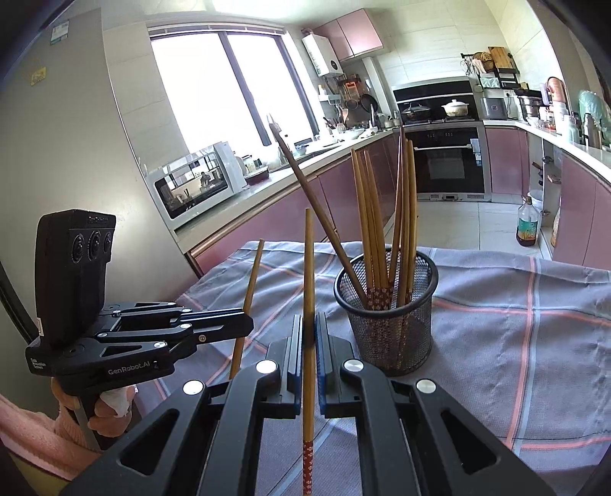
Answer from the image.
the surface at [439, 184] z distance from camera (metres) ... 2.0
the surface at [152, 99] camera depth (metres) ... 0.8
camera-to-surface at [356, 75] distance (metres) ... 2.1
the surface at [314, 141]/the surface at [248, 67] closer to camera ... surface at [248, 67]
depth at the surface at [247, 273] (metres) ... 0.5
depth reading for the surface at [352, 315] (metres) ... 0.2
